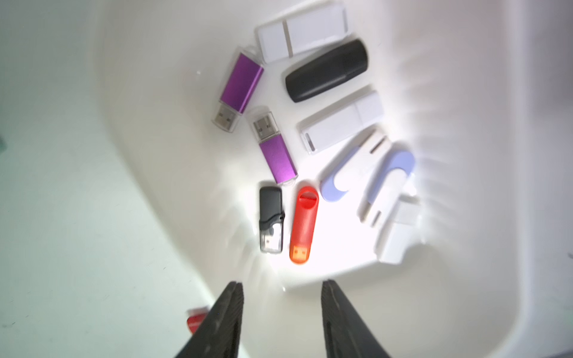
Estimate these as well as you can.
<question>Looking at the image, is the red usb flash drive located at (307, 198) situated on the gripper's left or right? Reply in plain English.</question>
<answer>Right.</answer>
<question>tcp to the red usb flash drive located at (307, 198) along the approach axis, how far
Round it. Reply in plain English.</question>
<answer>I'd say 7 cm.</answer>
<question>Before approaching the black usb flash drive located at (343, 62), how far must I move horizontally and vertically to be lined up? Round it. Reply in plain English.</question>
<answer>About 4 cm right and 9 cm up.</answer>
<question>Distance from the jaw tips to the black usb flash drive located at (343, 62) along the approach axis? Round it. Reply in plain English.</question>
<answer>Something like 8 cm.</answer>
